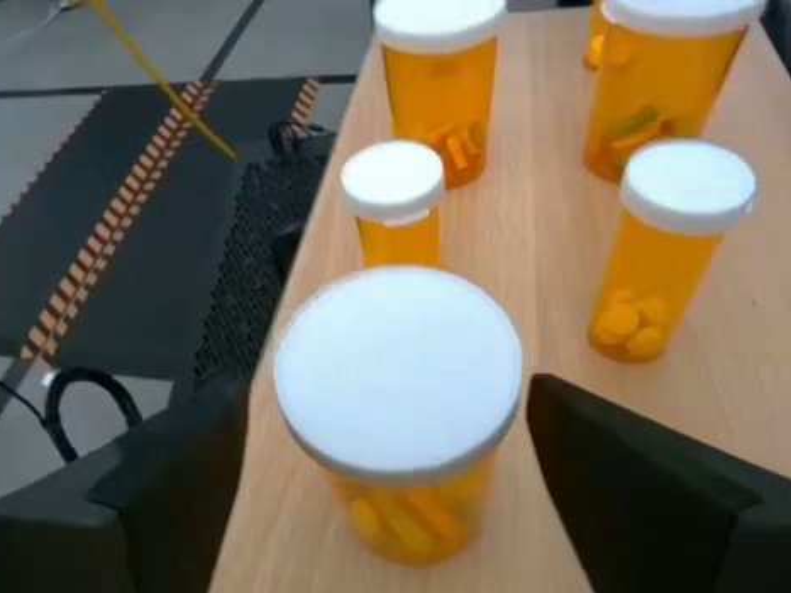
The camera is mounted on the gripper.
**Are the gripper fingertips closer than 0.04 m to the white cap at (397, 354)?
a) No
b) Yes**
b) Yes

